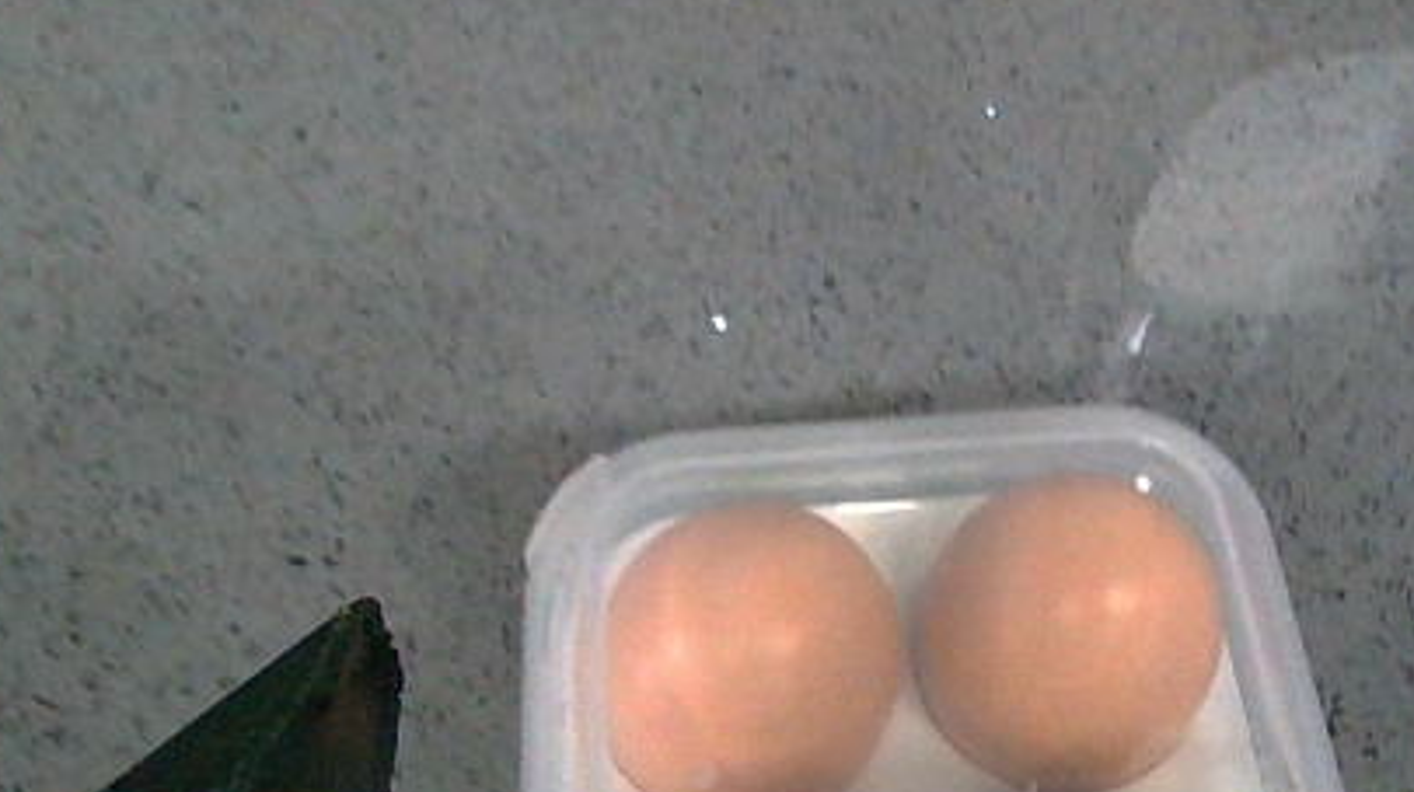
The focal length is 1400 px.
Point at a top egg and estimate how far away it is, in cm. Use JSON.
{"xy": [1070, 619], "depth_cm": 17.4}
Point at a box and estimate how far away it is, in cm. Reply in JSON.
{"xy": [1248, 779], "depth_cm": 17.1}
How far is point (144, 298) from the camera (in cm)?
25.6
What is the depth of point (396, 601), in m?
0.227
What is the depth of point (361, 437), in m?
0.243
